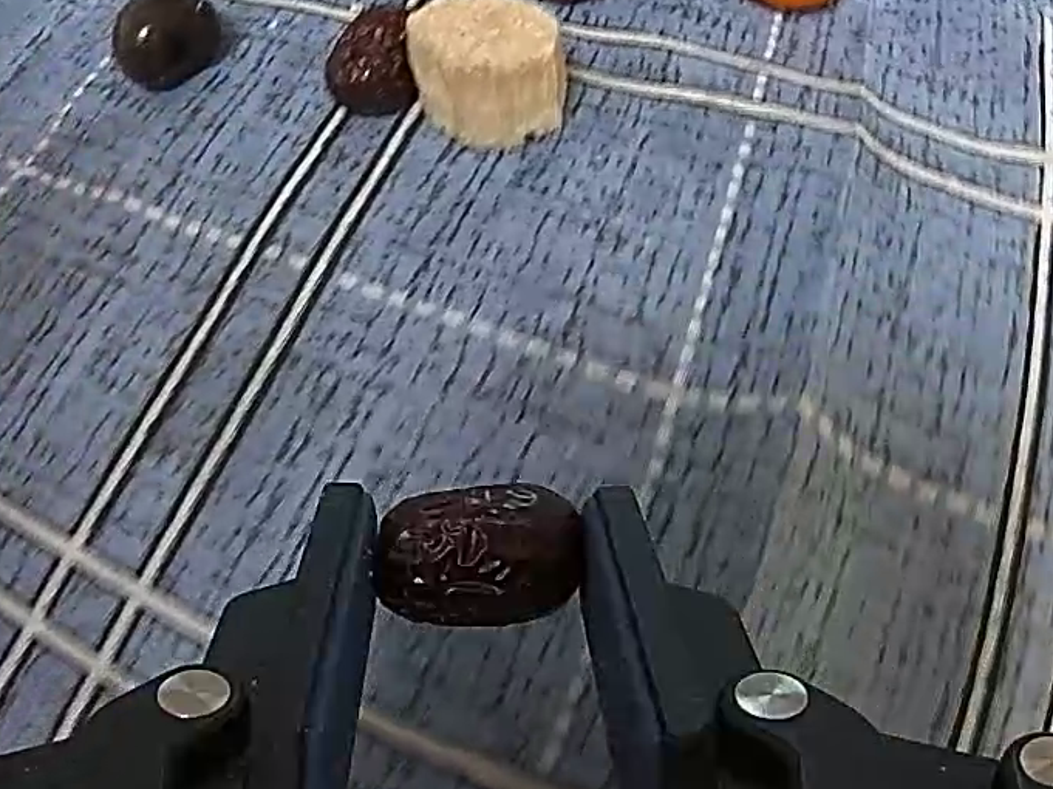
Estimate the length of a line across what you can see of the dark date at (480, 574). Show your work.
Actual size ≈ 1.8 cm
Opposite edges: (480, 486), (480, 625)
Size in pixels = 625 - 486 = 139 px
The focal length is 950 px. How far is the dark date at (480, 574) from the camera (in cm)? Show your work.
Distance from the camera = focal length × actual size / size in pixels = 950 × 1.8 / 139 = 12.3 cm
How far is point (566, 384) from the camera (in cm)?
16.2
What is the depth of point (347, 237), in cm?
18.7
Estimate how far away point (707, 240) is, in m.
0.178
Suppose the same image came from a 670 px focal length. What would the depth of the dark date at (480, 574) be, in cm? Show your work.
Distance from the camera = focal length × actual size / size in pixels = 670 × 1.8 / 139 = 8.7 cm
